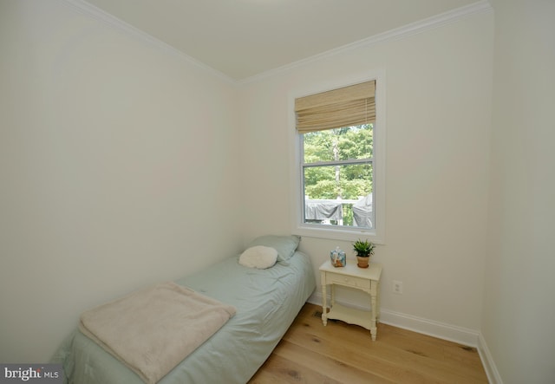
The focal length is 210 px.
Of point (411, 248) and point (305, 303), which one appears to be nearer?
point (411, 248)

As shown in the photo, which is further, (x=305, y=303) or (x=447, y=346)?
(x=305, y=303)

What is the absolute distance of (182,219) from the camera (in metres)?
2.15

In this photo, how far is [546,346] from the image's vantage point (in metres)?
0.93

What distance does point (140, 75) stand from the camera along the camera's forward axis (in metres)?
1.81

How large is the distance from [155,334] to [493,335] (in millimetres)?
2206

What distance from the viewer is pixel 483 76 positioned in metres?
1.61

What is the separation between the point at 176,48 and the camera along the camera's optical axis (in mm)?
2061

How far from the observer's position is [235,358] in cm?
129

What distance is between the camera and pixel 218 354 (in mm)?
1196

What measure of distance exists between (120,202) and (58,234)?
0.40 meters

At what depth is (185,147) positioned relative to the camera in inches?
85.4

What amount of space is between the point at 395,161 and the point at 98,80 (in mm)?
2531

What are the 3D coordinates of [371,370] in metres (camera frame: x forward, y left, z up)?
(1.52, -0.69, -1.30)

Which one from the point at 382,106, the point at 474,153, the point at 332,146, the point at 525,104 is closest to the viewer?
the point at 525,104

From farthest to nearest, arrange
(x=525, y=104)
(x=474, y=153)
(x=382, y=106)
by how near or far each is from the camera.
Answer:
(x=382, y=106) > (x=474, y=153) > (x=525, y=104)

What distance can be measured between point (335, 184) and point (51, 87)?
8.00 feet

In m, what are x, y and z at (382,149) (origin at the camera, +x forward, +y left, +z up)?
(1.99, -1.01, 0.41)

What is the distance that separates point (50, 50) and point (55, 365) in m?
1.96

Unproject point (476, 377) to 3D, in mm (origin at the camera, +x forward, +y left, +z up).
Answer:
(1435, -1369, -1277)

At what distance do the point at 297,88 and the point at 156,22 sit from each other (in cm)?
142

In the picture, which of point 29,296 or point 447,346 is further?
point 447,346

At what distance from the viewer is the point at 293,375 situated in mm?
1488
